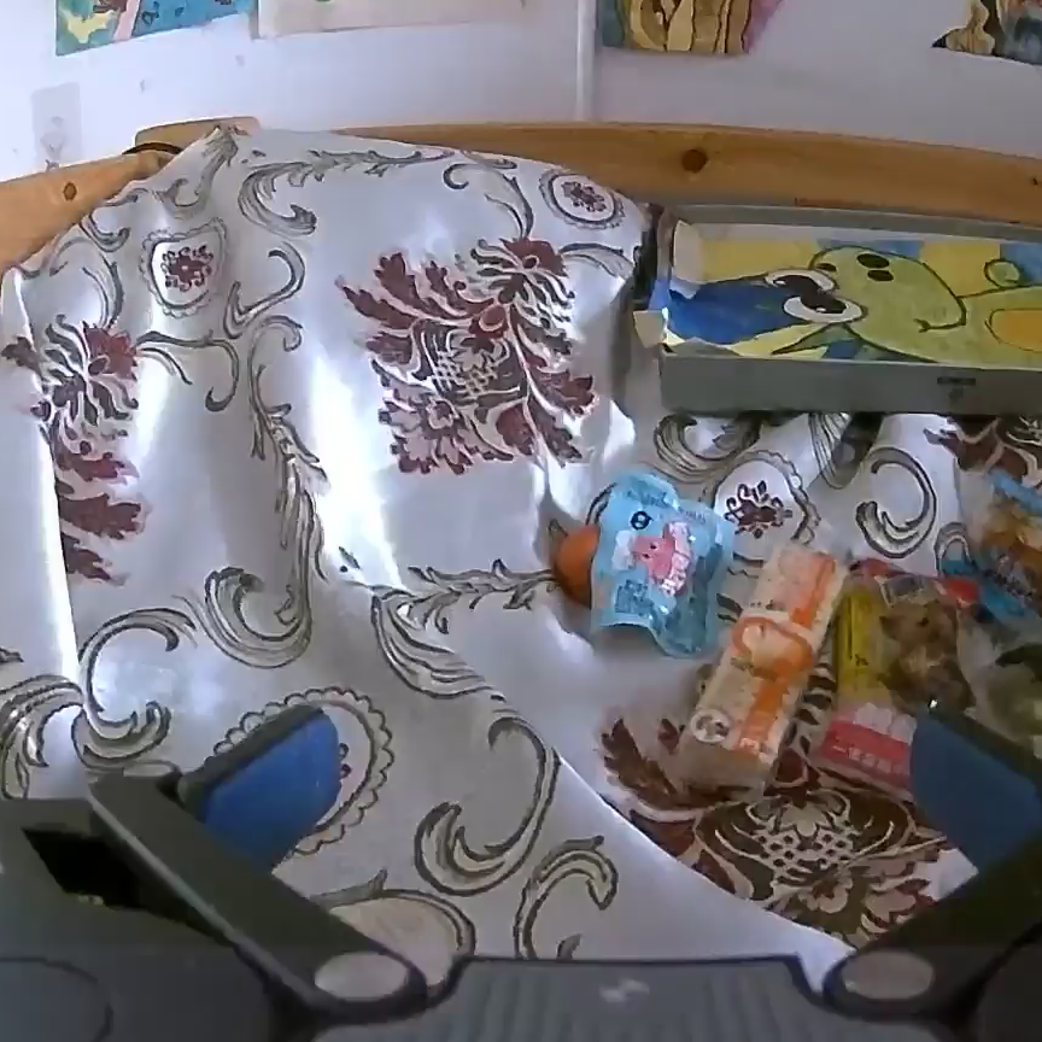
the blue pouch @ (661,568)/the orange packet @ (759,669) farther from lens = blue pouch
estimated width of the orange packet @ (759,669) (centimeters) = 3.6
